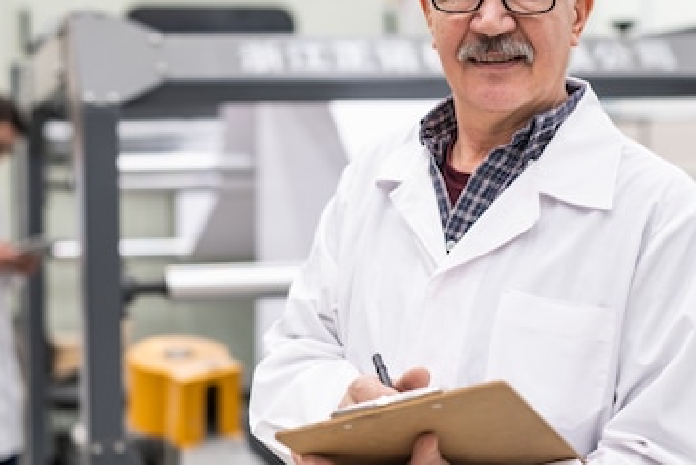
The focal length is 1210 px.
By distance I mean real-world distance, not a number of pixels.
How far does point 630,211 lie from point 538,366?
0.18 metres

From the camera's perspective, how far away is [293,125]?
3011mm

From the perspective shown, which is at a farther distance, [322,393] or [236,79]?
[236,79]

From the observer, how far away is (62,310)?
4465 mm

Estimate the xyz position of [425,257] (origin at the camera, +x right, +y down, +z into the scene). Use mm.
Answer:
(82, 26, 1280)

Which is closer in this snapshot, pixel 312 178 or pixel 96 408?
pixel 96 408

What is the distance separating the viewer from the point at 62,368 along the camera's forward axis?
4.20 metres

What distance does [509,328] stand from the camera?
47.1 inches

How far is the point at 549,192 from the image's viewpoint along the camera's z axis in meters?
1.21

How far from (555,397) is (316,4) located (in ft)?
11.4

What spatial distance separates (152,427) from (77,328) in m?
1.06

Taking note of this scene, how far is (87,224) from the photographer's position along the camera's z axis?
6.83 ft

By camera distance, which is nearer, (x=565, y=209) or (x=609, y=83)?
(x=565, y=209)

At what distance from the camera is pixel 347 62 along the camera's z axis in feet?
7.51

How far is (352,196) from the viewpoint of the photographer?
143cm

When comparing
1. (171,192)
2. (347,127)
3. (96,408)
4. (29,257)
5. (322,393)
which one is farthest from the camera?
(171,192)

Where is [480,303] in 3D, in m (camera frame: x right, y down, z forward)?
(0.13, 0.07, 1.22)

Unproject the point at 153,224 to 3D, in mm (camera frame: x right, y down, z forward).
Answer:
(-738, -29, 4605)

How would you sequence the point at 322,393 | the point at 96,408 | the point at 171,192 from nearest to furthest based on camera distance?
the point at 322,393
the point at 96,408
the point at 171,192

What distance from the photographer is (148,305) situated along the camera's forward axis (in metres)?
4.57

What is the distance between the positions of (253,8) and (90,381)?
2628 millimetres

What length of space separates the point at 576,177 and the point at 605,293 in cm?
12

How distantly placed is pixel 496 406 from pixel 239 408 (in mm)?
2636
